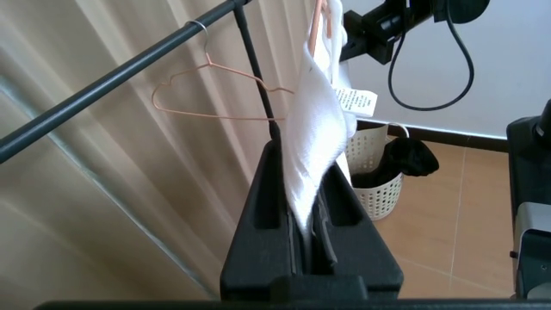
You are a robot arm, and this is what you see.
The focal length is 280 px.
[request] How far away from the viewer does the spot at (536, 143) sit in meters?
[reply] 0.508 meters.
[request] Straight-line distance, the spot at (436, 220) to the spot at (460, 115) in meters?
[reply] 0.620 meters.
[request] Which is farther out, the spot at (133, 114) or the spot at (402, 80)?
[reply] The spot at (402, 80).
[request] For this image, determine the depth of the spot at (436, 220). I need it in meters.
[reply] 1.360 meters.
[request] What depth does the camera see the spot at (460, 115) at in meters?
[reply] 1.554 meters.
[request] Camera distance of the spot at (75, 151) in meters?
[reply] 0.556 meters.
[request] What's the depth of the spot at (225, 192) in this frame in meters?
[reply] 1.094 meters.
